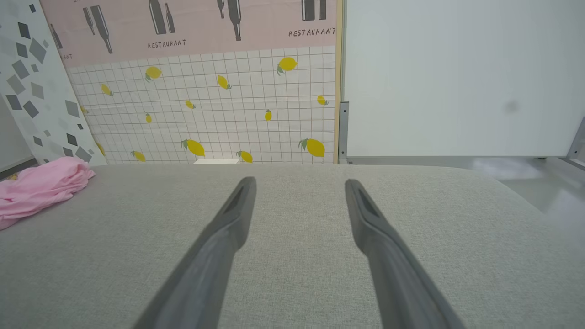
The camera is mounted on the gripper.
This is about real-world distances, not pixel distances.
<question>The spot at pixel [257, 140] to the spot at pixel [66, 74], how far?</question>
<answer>roughly 0.963 metres</answer>
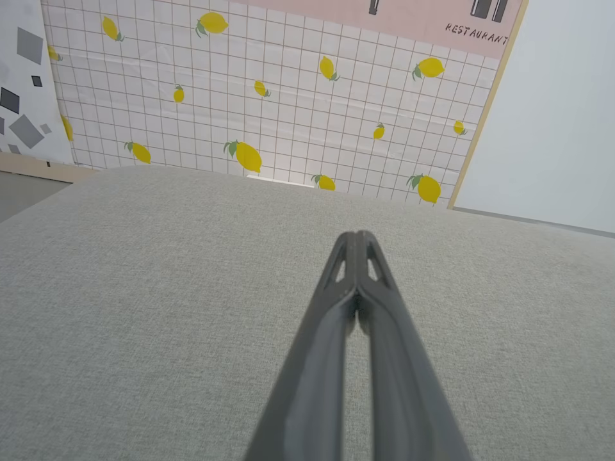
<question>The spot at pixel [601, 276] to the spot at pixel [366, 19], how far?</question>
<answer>roughly 0.764 metres</answer>
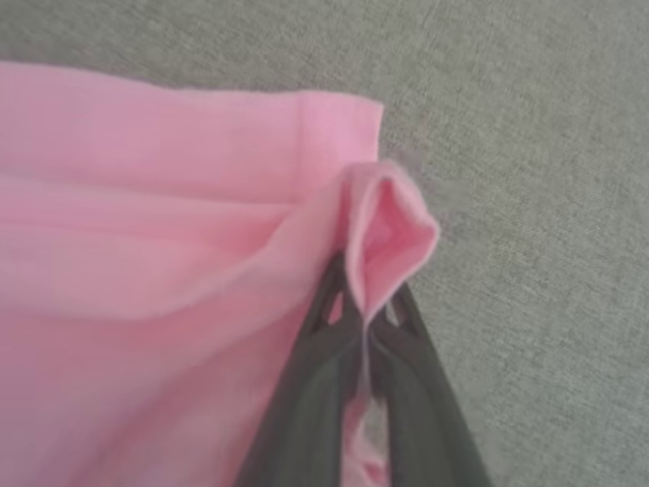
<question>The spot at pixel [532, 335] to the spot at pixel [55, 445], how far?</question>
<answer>roughly 0.121 metres</answer>
